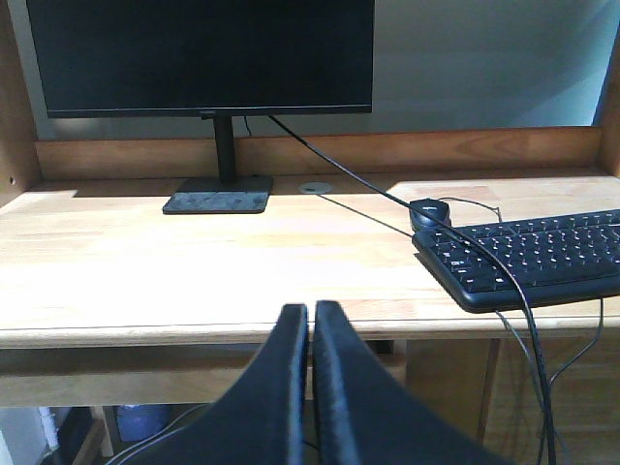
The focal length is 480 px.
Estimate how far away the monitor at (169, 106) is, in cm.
78.8
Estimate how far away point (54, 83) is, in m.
0.78
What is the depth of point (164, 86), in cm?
78.7
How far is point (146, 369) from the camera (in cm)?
54.6
